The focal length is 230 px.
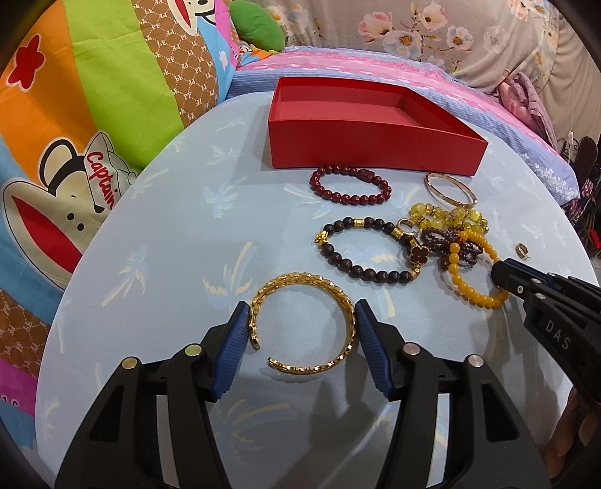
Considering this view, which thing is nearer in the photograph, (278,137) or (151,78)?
(278,137)

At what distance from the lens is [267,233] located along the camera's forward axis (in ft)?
0.529

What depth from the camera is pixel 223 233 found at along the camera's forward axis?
6.36 inches

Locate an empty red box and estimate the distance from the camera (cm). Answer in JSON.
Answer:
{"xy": [375, 138], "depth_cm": 18.5}

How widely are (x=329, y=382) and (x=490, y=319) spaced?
119mm

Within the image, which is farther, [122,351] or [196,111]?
[196,111]

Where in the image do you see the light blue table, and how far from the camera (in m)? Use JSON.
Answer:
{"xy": [157, 233], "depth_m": 0.161}

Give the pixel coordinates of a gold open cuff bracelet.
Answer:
(300, 279)

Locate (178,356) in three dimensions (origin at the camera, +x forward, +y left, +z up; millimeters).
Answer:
(68, 44, -40)

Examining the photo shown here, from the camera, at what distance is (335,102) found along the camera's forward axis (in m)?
0.352

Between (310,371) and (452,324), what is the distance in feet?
0.302

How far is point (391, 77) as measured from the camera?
468 mm

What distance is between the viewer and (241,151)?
0.776ft

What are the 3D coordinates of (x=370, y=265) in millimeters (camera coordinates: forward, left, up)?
(145, -45, -14)

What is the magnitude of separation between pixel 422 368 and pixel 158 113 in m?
0.382

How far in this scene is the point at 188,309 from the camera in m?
0.124

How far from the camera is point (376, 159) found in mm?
203

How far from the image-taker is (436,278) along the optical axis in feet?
0.449

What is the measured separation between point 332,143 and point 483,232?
159 mm

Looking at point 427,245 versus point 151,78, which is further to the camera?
point 151,78

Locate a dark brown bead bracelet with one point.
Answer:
(360, 245)
